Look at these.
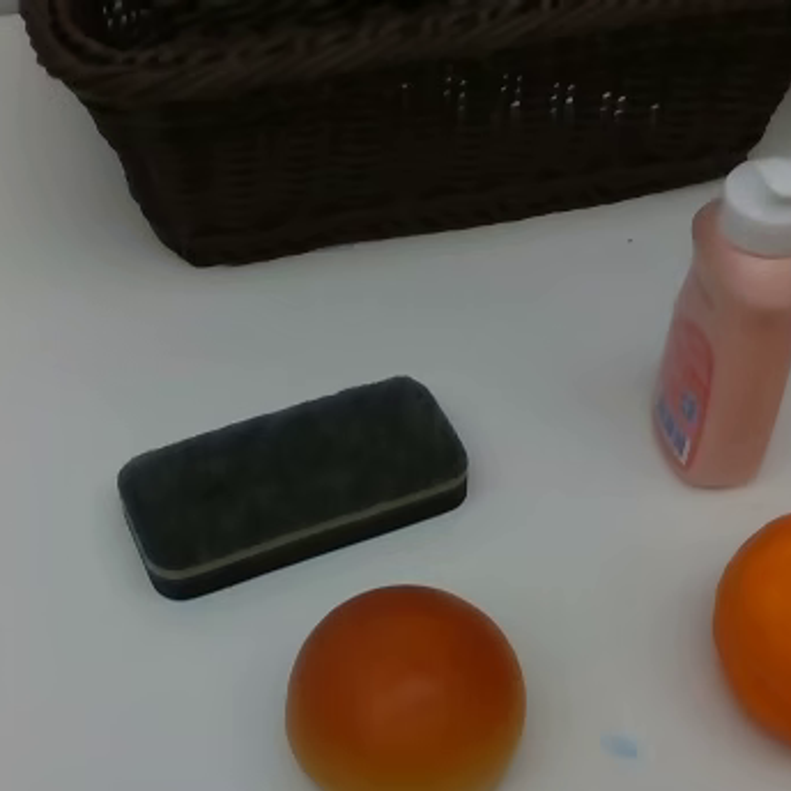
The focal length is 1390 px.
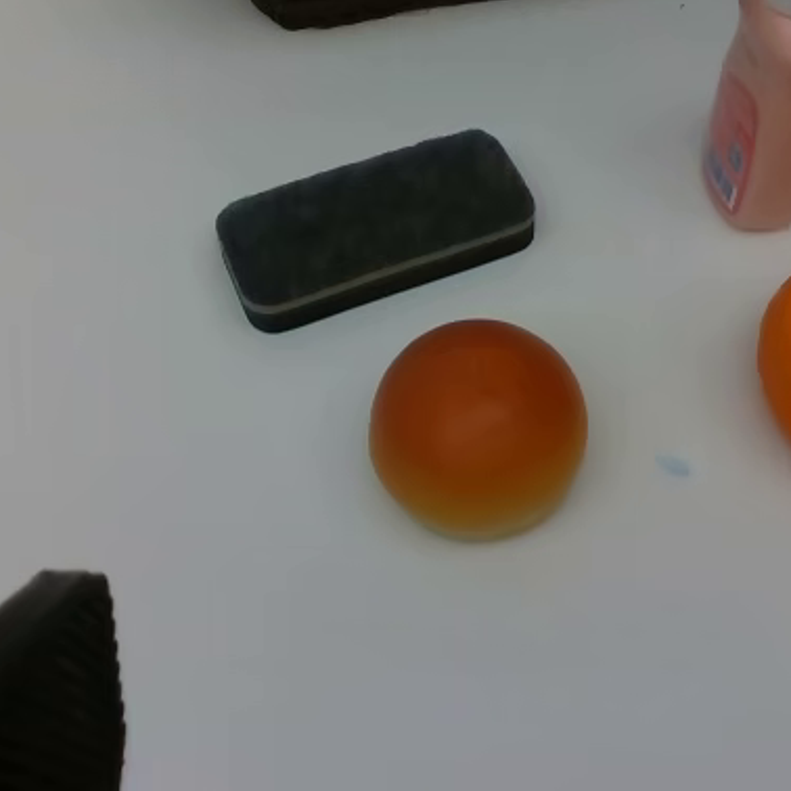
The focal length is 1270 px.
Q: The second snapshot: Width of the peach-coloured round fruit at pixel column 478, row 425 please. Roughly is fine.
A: about 6 centimeters
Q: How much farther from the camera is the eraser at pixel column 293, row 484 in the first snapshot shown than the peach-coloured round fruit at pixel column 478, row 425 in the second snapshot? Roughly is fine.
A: 8 centimeters
